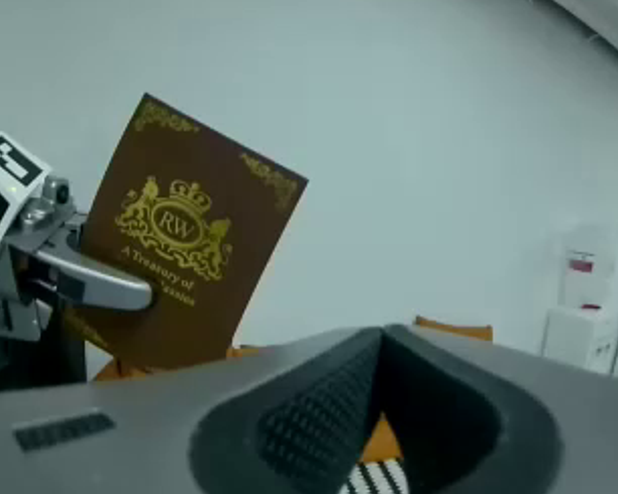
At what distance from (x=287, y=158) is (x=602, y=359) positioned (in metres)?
1.900

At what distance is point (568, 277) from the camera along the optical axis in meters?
1.319

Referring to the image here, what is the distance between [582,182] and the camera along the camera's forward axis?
1.346 metres

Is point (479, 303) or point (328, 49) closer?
point (328, 49)

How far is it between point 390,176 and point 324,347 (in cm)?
117.8

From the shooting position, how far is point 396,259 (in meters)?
1.241

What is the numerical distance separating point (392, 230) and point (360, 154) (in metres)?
0.343

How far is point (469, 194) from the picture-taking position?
4.089 feet

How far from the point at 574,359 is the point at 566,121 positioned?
136.4 centimetres

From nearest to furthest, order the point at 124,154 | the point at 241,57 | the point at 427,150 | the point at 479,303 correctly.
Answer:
the point at 124,154, the point at 241,57, the point at 427,150, the point at 479,303

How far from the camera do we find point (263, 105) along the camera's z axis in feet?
3.562

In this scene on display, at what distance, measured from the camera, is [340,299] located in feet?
4.051

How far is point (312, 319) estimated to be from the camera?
1.232m

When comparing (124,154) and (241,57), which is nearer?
(124,154)

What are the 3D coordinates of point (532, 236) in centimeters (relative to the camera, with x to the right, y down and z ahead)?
(114.8, -0.6, 133.2)

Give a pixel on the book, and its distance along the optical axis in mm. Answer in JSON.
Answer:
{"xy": [180, 236], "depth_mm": 254}

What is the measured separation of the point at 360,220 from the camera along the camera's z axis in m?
1.198

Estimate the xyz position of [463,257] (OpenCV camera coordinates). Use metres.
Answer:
(0.694, 0.067, 1.286)
